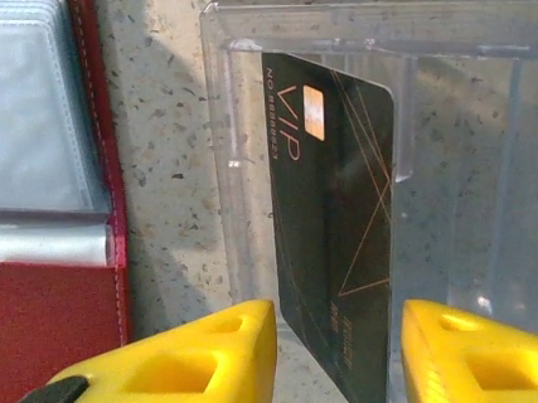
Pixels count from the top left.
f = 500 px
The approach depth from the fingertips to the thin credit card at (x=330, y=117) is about 1.0 in.
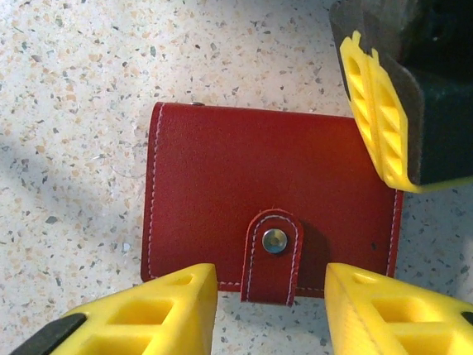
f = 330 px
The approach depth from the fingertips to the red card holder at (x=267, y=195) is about 1.6 in.
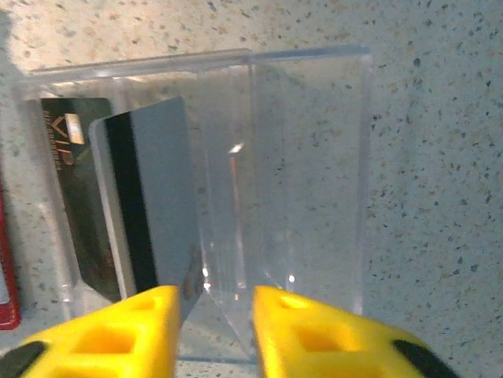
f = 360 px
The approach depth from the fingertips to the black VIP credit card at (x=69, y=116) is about 2.0 in.
